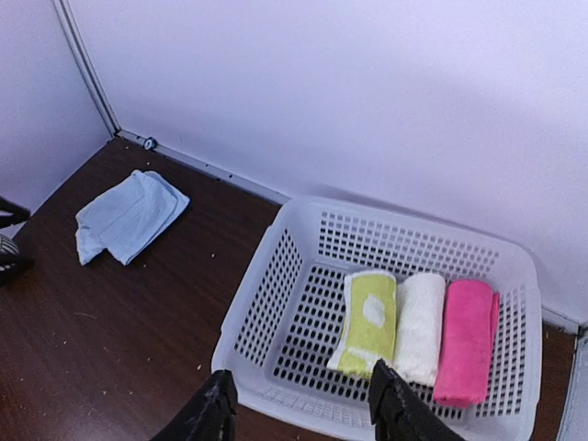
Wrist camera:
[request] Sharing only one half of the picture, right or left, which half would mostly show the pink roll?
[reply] right
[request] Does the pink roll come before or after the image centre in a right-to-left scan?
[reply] before
